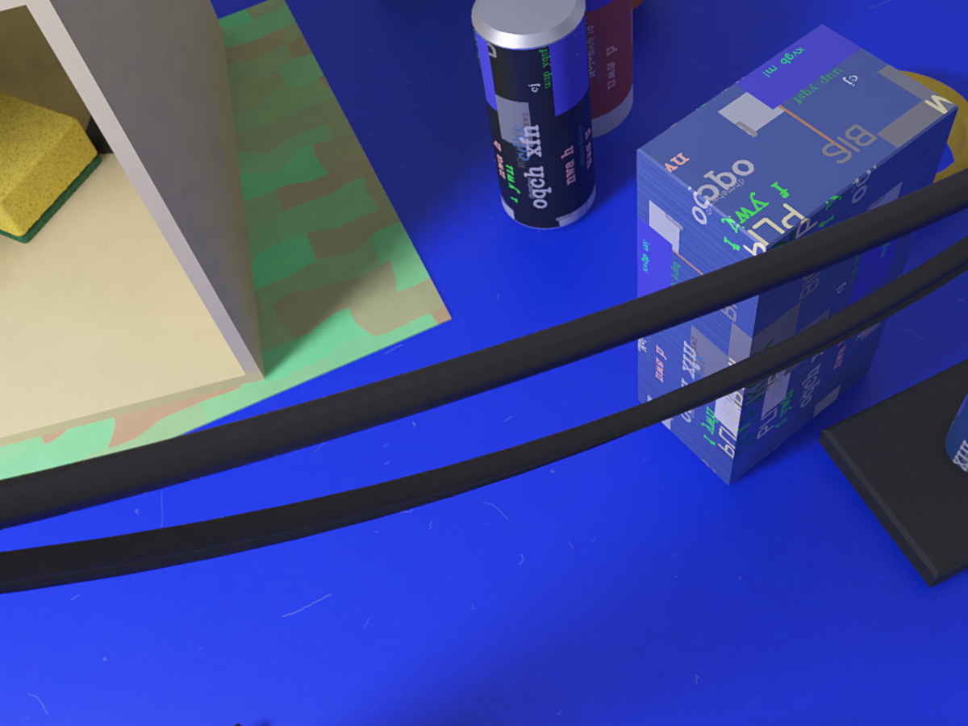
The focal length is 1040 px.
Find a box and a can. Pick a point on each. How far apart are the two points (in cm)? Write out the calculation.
Box: pixel (765, 194), depth ≈ 34.9 cm
Can: pixel (538, 106), depth ≈ 49.8 cm
Gap across the image ≈ 9.5 cm
Depth gap = 49.8 - 34.9 = 14.9 cm
Distance = √(gap across the image² + depth gap²) = √(9.5² + 14.9²) = 17.7 cm
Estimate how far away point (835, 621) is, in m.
0.442
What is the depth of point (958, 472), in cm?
45.5
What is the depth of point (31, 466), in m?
0.535
